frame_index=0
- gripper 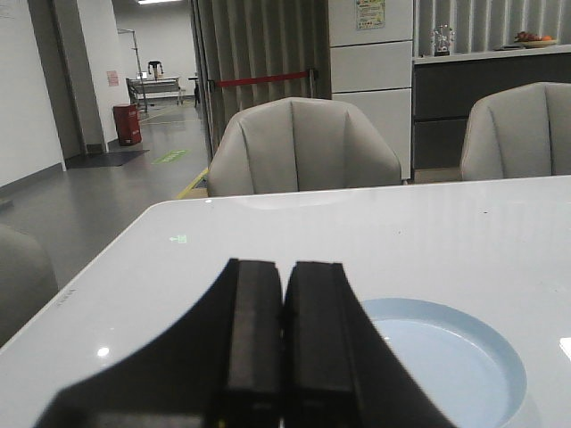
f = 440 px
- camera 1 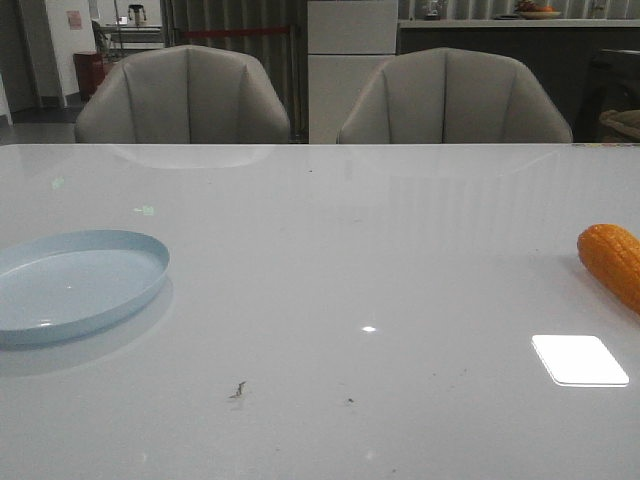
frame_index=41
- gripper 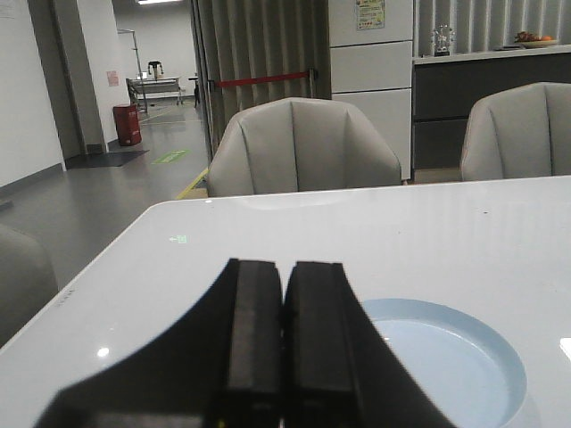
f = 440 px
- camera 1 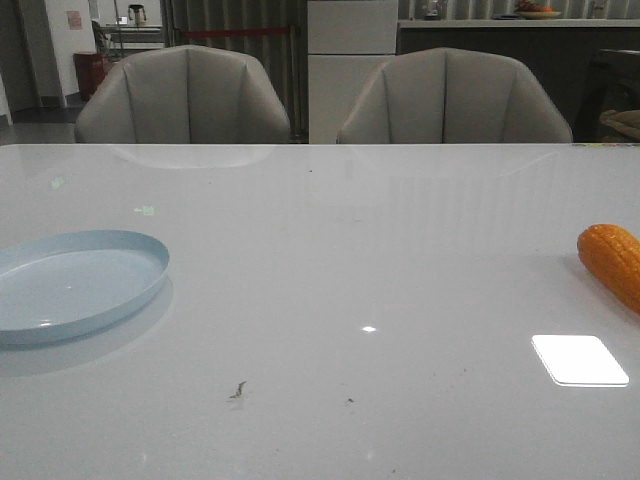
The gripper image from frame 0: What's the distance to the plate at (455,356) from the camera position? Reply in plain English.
40.1 cm.
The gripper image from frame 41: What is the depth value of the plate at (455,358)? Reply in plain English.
Estimated at 39.8 cm.
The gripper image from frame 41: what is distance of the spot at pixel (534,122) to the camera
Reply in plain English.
It's about 105.3 cm away.
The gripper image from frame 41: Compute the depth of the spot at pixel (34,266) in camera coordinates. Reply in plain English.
Approximately 72.6 cm.
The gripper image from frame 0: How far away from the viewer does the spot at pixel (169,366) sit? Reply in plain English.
Estimated at 7.1 cm.
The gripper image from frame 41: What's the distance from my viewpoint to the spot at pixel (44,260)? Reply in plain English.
Somewhere near 74.4 cm.
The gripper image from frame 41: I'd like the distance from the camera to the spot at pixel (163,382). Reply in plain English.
Estimated at 6.7 cm.
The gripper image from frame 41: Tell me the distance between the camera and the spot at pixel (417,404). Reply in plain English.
The spot at pixel (417,404) sits about 7.0 cm away.
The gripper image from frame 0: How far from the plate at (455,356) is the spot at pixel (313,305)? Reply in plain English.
That's roughly 36.2 cm.
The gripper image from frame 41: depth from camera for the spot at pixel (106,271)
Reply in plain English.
63.9 cm from the camera.
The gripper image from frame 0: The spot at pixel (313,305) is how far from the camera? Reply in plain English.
Approximately 9.4 cm.
